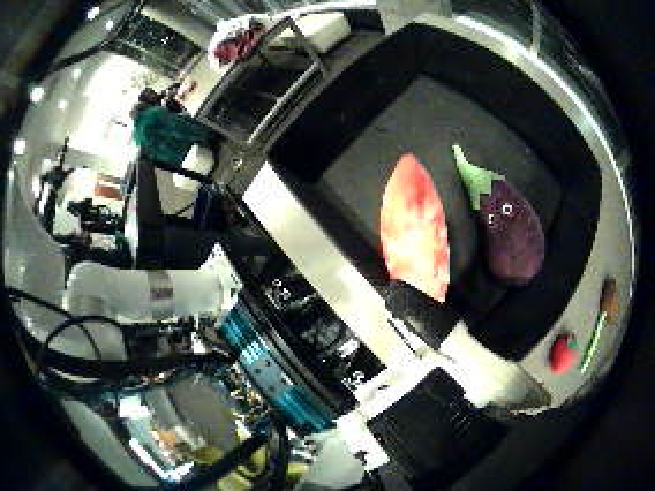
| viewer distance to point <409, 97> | 0.26 m |
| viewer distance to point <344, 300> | 0.31 m |
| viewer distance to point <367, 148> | 0.29 m |
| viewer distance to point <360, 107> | 0.24 m |
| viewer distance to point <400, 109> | 0.27 m |
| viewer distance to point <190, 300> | 0.27 m |
